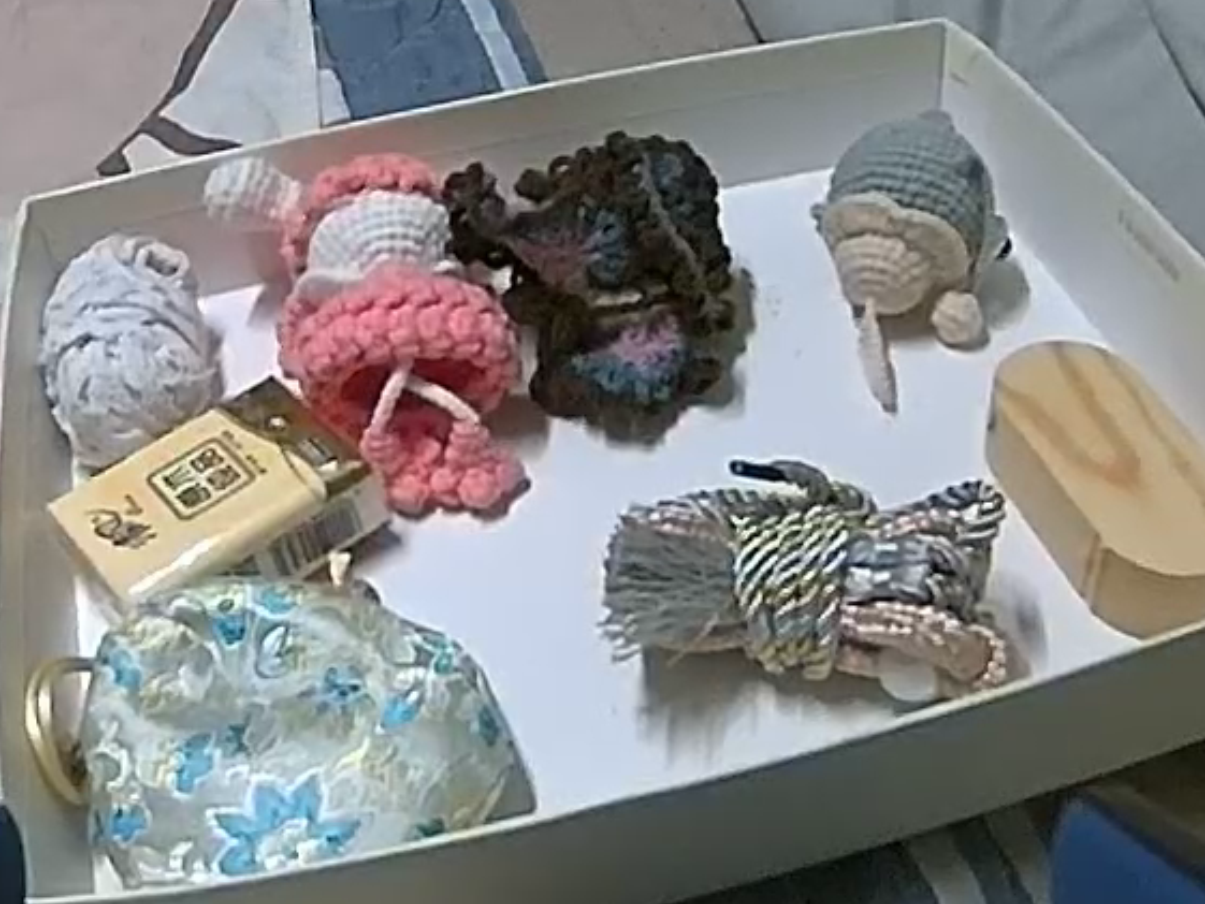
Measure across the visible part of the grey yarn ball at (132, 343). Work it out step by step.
True size: about 5.1 cm
Opposite edges: (44, 381), (204, 313)
Size in pixels = sqrt((204 - 44)^2 + (381 - 313)^2) = 174 px
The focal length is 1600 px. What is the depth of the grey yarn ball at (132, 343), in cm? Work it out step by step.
Distance from the camera = focal length * true size / size in pixels = 1600 * 5.1 / 174 = 46.9 cm
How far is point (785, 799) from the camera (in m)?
0.310
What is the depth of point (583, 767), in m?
0.356
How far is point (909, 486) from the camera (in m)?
0.419
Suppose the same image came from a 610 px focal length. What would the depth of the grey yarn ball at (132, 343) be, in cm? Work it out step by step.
Distance from the camera = focal length * true size / size in pixels = 610 * 5.1 / 174 = 17.9 cm
